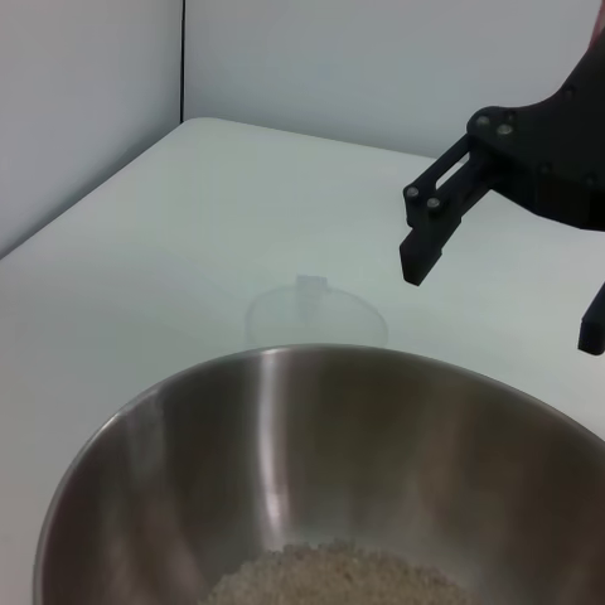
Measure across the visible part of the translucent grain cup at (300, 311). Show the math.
Real size ~ 8.9 cm
Edge pixels: (247, 312), (375, 310)
Size in the image = sqrt((375 - 247)**2 + (312 - 310)**2) = 128 px
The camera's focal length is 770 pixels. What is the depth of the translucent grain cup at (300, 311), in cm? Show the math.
Depth = focal length * real size / size in the image = 770 * 8.9 / 128 = 53.5 cm
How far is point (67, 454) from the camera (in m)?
0.402
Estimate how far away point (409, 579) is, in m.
0.343
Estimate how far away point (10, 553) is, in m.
0.350
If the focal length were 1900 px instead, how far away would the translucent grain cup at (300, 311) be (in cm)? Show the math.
Depth = focal length * real size / size in the image = 1900 * 8.9 / 128 = 132.1 cm
